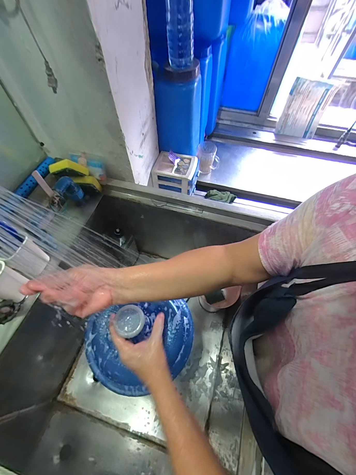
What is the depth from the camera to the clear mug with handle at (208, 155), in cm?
97.1
